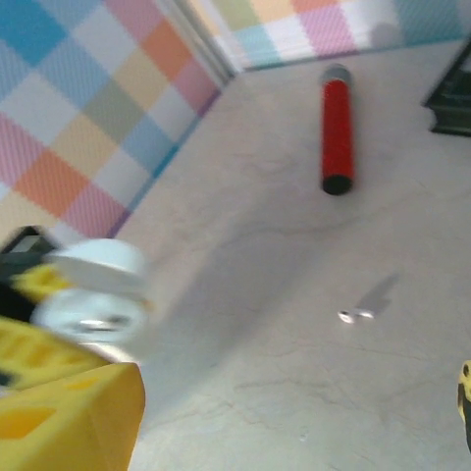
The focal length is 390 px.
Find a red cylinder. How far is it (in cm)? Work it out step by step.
Pixel: (338, 137)
Opposite edges: (322, 130), (352, 130)
Apparent size = 352 − 322 = 30 px
True size ≈ 3.9 cm
Distance = focal length × true size ÷ apparent size = 390 × 3.9 ÷ 30 = 50.7 cm
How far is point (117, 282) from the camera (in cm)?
14.5
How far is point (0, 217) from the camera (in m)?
0.61
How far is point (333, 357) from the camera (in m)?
0.36
